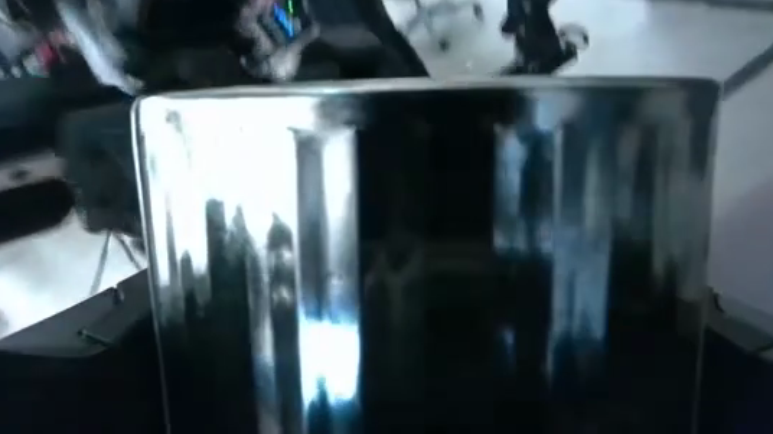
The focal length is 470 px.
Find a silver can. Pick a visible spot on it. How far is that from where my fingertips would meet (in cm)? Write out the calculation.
Where the fingertips would meet: pixel (401, 261), depth: about 11.0 cm
Silver can: pixel (427, 248), depth: about 5.7 cm
Forward = object depth - fingertip depth = 5.7 - 11.0 = -5.3 cm
Right of the fingertips: about -0.2 cm
Down from the fingertips: about -1.1 cm
Straight-line distance = sqrt(forward^2 + right^2 + down^2) = sqrt((-5.3)^2 + (-0.2)^2 + (-1.1)^2) = 5.4 cm
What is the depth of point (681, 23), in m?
1.95
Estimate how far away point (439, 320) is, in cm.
5.8
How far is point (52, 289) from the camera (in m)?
3.48
